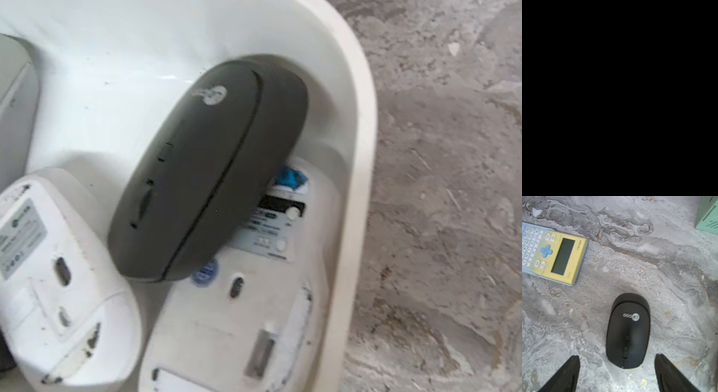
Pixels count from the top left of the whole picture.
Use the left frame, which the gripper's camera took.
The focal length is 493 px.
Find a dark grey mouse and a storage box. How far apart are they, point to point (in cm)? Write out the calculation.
Dark grey mouse: at (212, 170), depth ≈ 17.3 cm
Storage box: at (315, 24), depth ≈ 16.5 cm
Difference in the image plane ≈ 5.8 cm
Depth difference = 17.3 - 16.5 = 0.8 cm
Distance = sqrt(difference in the image plane^2 + depth difference^2) = sqrt(5.8^2 + 0.8^2) = 5.9 cm
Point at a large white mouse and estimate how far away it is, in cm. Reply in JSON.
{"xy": [238, 336], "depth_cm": 17.4}
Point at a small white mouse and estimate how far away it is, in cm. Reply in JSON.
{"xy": [58, 291], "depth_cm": 19.2}
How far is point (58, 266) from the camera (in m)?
0.196
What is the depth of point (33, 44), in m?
0.240
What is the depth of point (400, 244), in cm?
21.0
